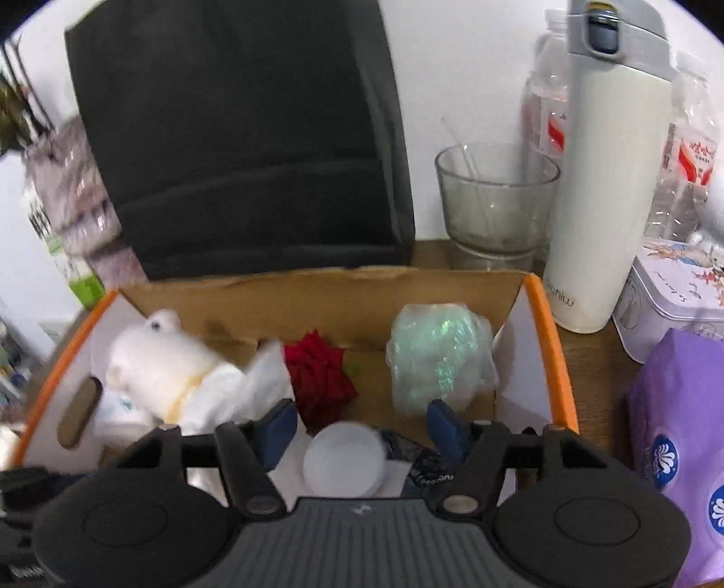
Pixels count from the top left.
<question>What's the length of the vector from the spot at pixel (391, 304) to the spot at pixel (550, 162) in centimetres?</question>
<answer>15.8 cm</answer>
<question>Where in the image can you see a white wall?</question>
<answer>(475, 68)</answer>
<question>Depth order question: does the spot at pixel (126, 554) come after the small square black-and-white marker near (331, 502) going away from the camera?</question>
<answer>Not found</answer>
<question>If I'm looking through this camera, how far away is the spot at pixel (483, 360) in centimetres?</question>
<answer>16.4 cm</answer>
